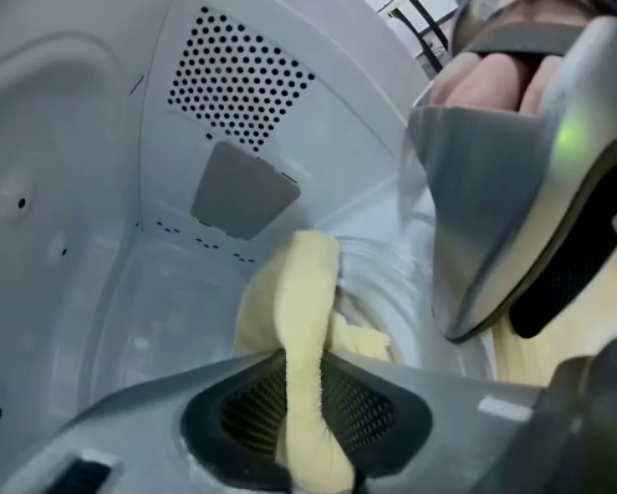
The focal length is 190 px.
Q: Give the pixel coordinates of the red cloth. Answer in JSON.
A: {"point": null}
Q: Along the viewing direction, how far away is the folded yellow cloth (cm)? A rough figure will do. Answer in JSON.
A: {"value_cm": 11}
Q: What depth would a depth sensor at the camera report for the point at (285, 358) (cm)? A rough figure will do. Answer in JSON.
A: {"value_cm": 10}
